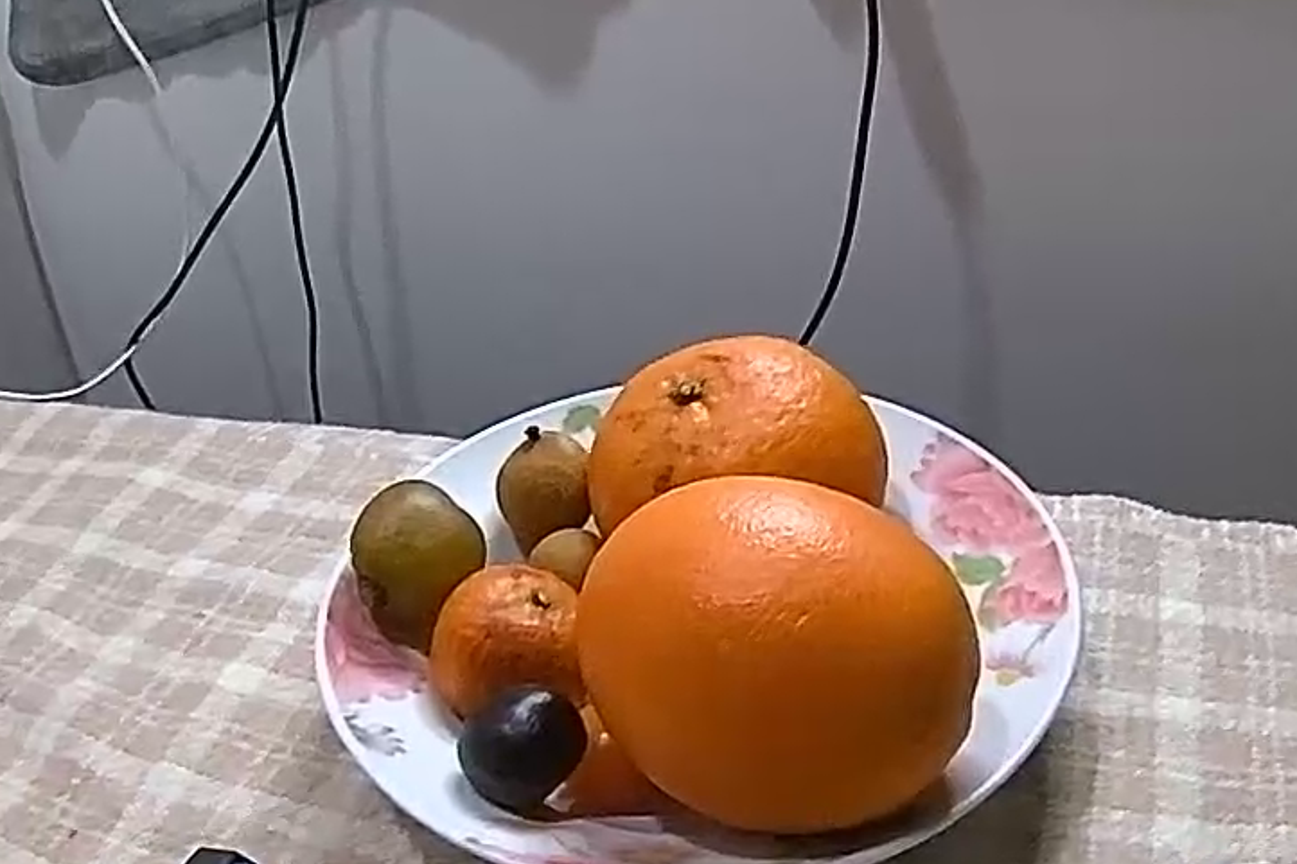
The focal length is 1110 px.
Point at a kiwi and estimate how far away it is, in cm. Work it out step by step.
Location: (412, 543)
Edge pixels: (370, 607), (451, 500)
Span in the image = √((451 - 370)² + (607 - 500)²) = 134 px
Actual span ≈ 3.1 cm
Distance from the camera = focal length × actual span / span in the image = 1110 × 3.1 / 134 = 25.7 cm
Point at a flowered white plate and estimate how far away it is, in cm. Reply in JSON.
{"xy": [970, 511], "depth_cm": 27.9}
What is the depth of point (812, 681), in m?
0.179
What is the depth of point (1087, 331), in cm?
44.1
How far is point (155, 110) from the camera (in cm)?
47.9
